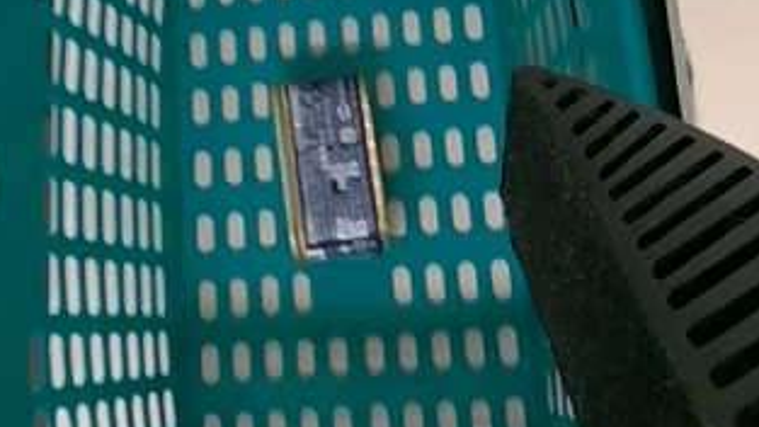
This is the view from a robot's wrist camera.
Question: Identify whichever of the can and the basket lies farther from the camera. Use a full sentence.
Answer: Depth comparison of the can and the basket: the farther is the can.

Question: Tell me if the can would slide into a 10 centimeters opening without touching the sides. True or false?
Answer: True

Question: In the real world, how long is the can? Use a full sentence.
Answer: Measured end to end, the can is approximately 9.2 centimeters.

